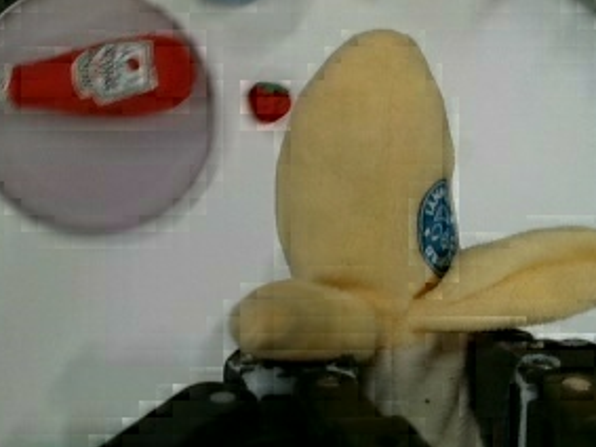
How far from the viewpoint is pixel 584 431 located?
10.2 cm

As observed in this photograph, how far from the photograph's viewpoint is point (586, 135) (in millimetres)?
696

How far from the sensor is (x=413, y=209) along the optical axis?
15.5cm

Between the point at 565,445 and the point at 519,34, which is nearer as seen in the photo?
the point at 565,445

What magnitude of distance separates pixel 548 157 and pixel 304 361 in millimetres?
627

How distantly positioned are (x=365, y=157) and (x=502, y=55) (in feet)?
1.916

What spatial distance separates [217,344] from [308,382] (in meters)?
0.557

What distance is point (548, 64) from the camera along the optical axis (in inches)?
27.17

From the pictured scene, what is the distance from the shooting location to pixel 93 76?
597mm

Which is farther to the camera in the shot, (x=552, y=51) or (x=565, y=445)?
(x=552, y=51)

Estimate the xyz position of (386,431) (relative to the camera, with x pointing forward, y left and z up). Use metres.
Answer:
(0.088, -0.012, -0.028)

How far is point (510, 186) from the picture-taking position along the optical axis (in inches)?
27.01

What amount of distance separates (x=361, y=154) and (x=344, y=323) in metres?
0.044

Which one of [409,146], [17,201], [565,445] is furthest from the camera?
[17,201]

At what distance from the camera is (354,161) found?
0.157 m

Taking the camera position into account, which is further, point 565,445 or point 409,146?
point 409,146

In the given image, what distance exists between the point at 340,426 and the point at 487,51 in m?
0.657

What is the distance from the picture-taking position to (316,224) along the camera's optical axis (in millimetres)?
159

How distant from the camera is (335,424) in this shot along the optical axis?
3.53 inches

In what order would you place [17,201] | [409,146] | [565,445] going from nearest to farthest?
[565,445] < [409,146] < [17,201]

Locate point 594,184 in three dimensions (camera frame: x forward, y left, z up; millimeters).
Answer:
(696, -308, 41)

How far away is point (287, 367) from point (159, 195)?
1.765 ft

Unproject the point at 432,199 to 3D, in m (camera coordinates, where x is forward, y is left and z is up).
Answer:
(0.159, -0.032, 0.006)
